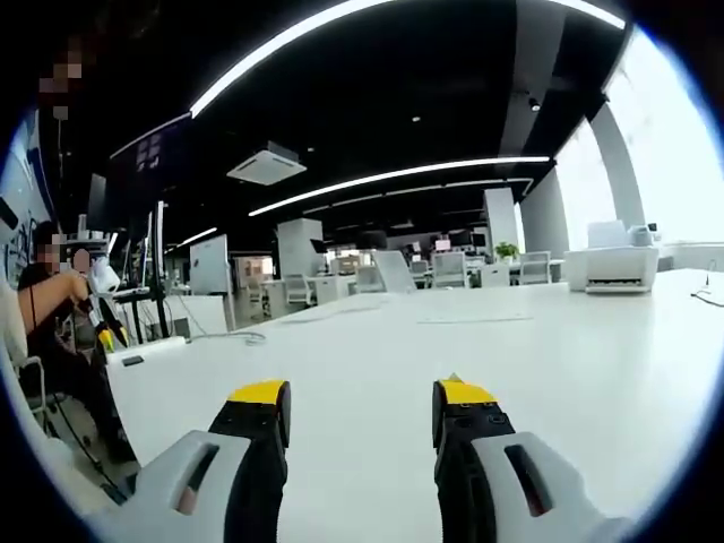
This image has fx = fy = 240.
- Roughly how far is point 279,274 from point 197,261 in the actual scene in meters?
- About 2.97 meters
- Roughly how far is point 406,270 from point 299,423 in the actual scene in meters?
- About 1.63 meters
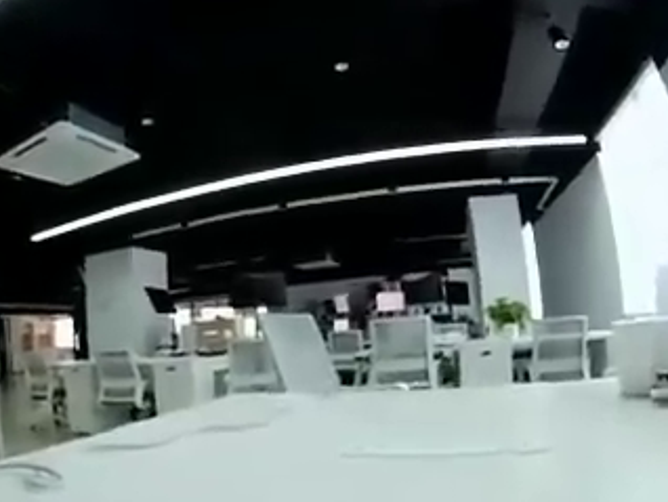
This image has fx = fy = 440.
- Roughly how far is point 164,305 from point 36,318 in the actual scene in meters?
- About 1.56 meters
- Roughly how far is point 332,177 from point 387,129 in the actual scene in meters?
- About 1.05 meters
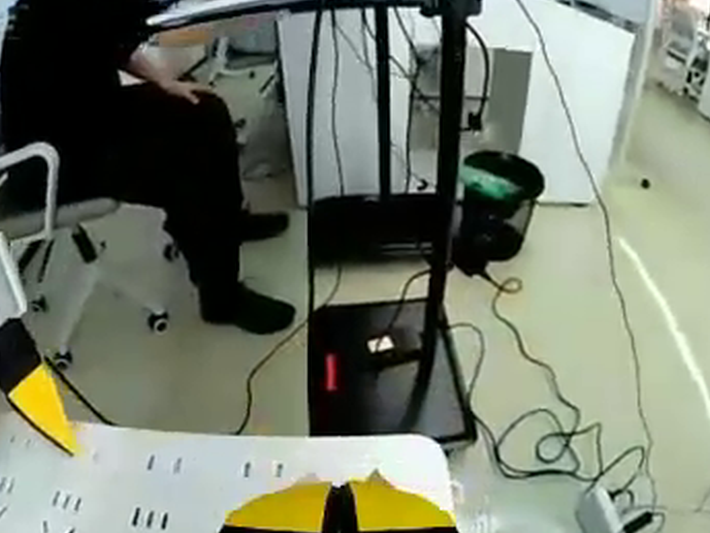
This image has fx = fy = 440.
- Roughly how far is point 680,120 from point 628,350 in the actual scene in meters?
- About 2.56 meters
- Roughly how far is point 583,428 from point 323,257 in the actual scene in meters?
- About 0.92 meters
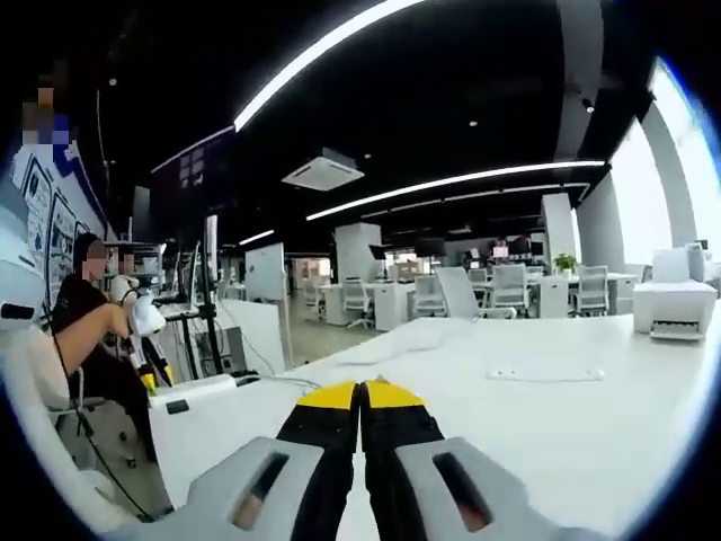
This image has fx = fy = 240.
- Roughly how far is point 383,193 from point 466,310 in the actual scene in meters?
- About 3.41 meters
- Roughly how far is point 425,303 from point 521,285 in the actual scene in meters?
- About 1.44 meters
